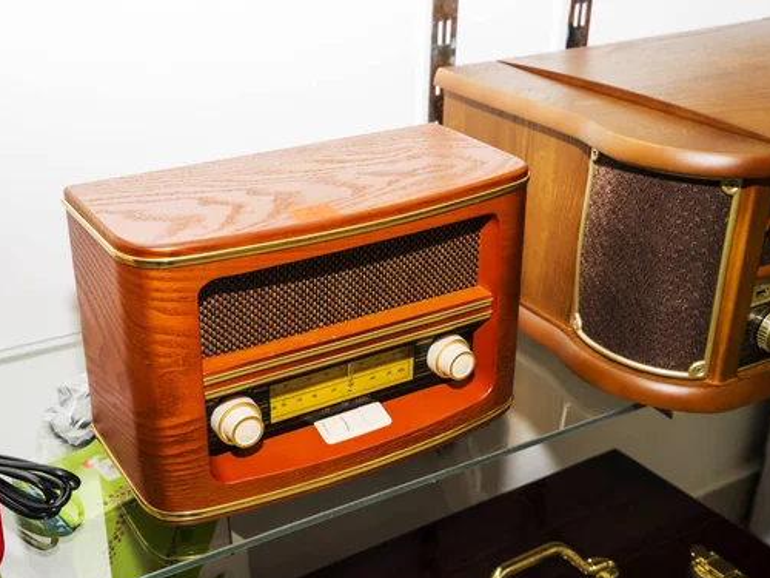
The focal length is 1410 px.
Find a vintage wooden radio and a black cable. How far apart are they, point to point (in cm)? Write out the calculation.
Vintage wooden radio: at (296, 315), depth ≈ 93.9 cm
Black cable: at (39, 481), depth ≈ 100.2 cm
Gap in the image plane ≈ 21.9 cm
Depth gap = 100.2 - 93.9 = 6.3 cm
Straight-line distance = √(gap in the image plane² + depth gap²) = √(21.9² + 6.3²) = 22.8 cm
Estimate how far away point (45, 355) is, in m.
1.14
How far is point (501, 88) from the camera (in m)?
1.12
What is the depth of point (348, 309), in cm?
95.7
